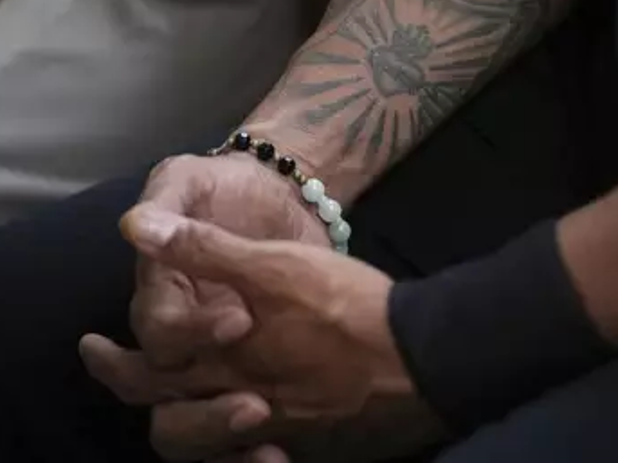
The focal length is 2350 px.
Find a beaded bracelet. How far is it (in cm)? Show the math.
Pixel: (298, 179)
Endpoints: (235, 132), (350, 233)
Apparent size = √((350 - 235)² + (233 - 132)²) = 153 px
True size ≈ 6.3 cm
Depth = focal length × true size / apparent size = 2350 × 6.3 / 153 = 96.8 cm
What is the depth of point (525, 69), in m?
0.994
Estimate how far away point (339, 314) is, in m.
0.868
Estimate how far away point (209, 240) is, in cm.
88.4
